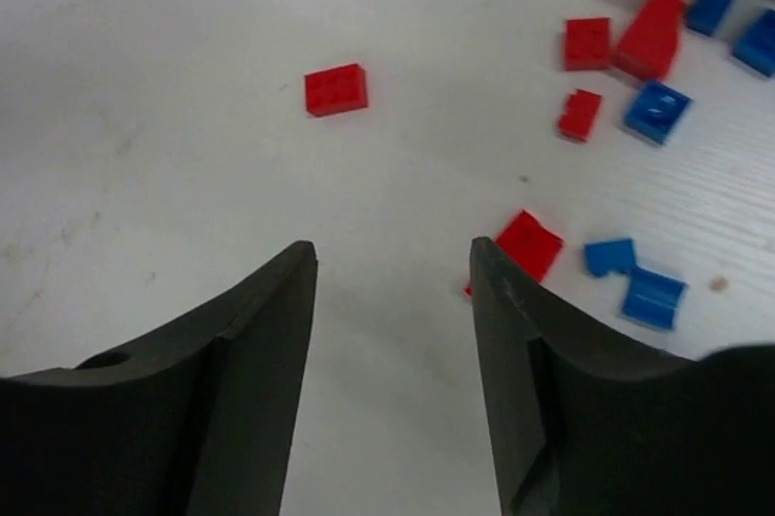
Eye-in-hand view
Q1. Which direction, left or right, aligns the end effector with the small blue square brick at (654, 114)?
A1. Hmm, right.

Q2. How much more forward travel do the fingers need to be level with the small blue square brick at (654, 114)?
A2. Roughly 5.4 centimetres.

